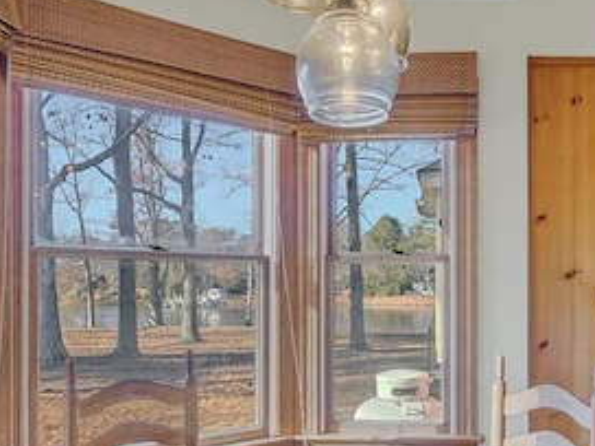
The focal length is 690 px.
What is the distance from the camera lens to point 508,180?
8.64 feet

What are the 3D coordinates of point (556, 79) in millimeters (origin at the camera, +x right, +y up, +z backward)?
(1019, 562, -2654)

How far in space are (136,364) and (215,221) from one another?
0.59 meters

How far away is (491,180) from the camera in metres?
2.65

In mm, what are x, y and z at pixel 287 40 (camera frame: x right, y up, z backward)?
(-17, 691, -2797)

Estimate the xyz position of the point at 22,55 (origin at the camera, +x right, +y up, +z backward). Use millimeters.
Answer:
(-773, 473, -2249)

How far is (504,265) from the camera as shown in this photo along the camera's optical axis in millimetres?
2609

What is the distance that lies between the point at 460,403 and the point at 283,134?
124cm

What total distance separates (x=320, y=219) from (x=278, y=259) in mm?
229

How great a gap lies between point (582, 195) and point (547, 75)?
491 mm

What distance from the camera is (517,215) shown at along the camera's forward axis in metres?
2.61

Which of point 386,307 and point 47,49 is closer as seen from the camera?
point 47,49

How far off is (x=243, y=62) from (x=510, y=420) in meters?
1.67

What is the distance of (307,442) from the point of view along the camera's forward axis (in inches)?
104

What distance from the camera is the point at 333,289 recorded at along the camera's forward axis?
2.78 m

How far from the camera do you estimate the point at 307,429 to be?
8.79 ft

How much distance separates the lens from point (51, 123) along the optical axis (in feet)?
8.01

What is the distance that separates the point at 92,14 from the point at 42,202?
0.61 meters

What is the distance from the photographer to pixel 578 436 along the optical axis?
2529 mm
